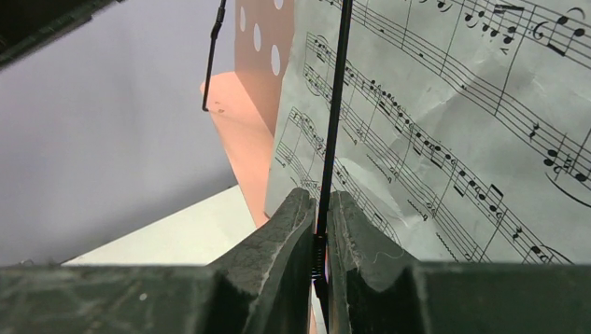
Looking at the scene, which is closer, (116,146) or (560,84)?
(560,84)

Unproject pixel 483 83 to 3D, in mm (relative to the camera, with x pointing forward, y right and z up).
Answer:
(95, 46, 20)

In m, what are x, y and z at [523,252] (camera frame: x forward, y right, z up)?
(0.094, 0.055, -0.021)

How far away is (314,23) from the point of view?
7.13 inches

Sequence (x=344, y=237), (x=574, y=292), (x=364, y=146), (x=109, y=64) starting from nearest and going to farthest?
1. (x=574, y=292)
2. (x=344, y=237)
3. (x=364, y=146)
4. (x=109, y=64)

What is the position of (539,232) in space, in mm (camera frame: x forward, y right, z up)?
(89, 56, -15)

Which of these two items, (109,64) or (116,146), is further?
(116,146)

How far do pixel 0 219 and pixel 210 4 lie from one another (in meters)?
0.52

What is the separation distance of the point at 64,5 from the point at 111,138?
654 millimetres

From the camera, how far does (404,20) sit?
11.8cm

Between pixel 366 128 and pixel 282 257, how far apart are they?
0.255ft

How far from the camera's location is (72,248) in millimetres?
828

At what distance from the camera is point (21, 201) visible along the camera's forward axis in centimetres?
72.7

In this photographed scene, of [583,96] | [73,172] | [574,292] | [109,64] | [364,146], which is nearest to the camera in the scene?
[574,292]

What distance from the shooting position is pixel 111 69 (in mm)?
696

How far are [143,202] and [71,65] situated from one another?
0.31 metres

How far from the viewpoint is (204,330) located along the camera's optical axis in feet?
0.12

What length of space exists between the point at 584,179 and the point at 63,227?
875 millimetres

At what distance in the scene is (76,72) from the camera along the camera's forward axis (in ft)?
2.19

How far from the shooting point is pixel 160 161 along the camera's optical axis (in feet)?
2.75

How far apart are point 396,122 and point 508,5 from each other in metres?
0.05

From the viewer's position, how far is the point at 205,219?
0.86 meters
